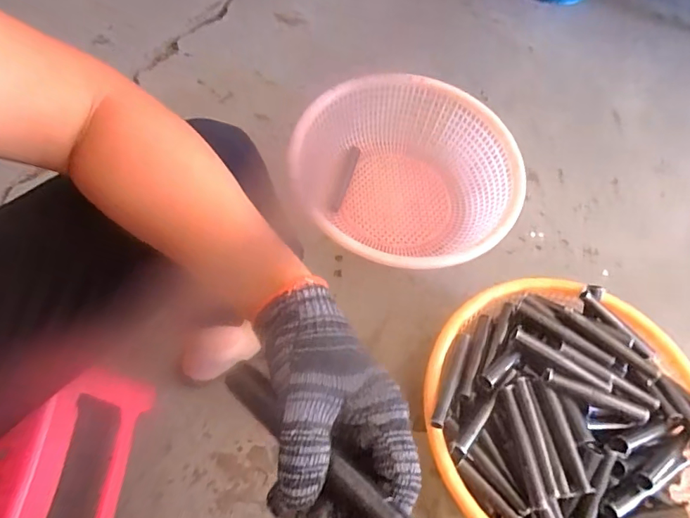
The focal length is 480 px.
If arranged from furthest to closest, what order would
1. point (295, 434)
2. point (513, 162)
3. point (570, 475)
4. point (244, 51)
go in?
point (244, 51) → point (513, 162) → point (570, 475) → point (295, 434)

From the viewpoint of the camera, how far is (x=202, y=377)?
2.283 ft

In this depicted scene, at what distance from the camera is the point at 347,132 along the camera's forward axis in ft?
3.13

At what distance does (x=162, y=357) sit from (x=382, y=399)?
581mm

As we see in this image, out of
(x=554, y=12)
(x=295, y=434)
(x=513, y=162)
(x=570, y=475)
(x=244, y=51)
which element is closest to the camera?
(x=295, y=434)

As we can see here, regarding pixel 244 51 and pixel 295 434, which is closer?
pixel 295 434

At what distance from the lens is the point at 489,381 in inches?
26.02

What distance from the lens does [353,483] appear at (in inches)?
9.64

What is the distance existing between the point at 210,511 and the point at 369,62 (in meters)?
0.96

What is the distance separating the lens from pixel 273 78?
108.9 cm

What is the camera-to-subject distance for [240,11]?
1.17 m

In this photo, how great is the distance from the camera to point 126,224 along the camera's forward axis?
0.33 m

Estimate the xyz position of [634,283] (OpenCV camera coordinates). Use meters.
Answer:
(0.525, 0.045, 0.876)

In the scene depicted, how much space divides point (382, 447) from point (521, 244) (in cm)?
75.1

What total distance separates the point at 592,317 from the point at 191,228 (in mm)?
640

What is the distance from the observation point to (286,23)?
1.16 m

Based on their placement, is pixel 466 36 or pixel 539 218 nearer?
pixel 539 218

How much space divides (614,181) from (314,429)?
3.229ft

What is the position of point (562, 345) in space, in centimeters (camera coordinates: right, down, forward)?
(31.1, 12.4, 69.2)

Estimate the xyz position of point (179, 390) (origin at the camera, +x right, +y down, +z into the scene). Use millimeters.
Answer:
(-256, 202, 743)

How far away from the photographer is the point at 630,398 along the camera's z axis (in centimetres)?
68.4

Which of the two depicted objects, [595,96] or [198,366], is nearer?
[198,366]

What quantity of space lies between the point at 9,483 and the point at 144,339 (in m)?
0.29
